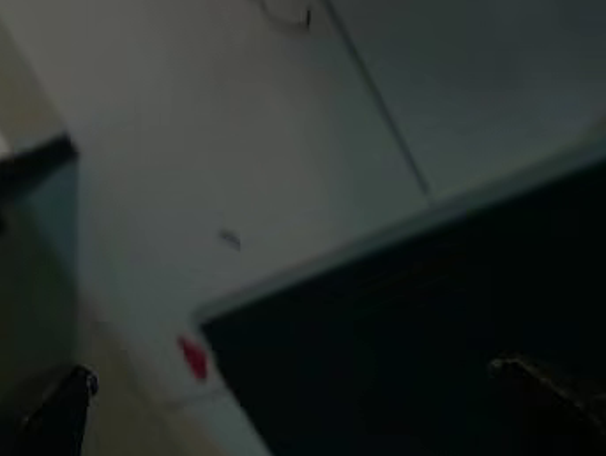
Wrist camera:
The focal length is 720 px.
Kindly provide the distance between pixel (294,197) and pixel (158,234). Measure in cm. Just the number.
21

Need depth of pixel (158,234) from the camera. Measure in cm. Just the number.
88

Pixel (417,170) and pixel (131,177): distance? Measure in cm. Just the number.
36

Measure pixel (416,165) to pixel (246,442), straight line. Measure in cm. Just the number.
47

